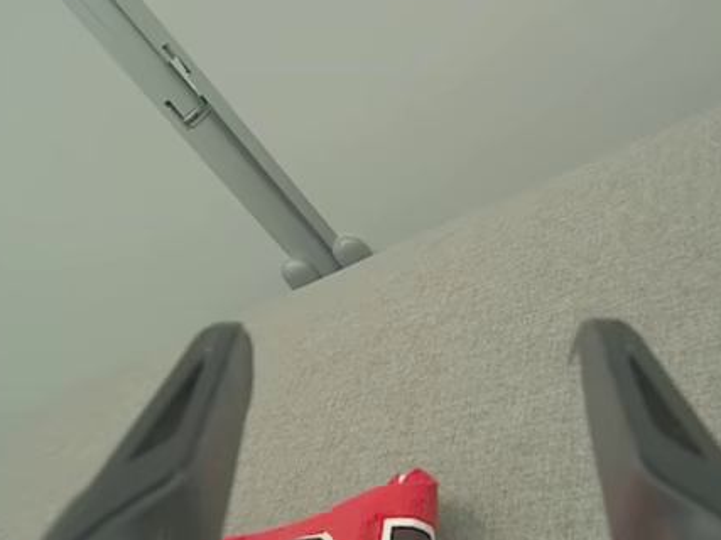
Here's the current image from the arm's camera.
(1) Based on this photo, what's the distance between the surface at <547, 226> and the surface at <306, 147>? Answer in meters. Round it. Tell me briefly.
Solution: Around 0.44 metres.
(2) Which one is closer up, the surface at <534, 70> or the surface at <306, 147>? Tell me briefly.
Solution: The surface at <534, 70>, I think.
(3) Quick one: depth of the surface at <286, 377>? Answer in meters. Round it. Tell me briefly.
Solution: About 0.41 metres.
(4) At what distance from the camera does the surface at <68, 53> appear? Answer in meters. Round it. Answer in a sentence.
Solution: I'd say 0.77 metres.
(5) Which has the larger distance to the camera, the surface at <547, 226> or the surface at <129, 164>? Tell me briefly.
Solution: Farther: the surface at <129, 164>
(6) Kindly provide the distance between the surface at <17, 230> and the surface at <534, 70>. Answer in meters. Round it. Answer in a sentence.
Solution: My estimate is 0.60 metres.
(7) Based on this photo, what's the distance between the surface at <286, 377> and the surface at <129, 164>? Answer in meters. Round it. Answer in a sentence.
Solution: It comes to 0.49 metres.
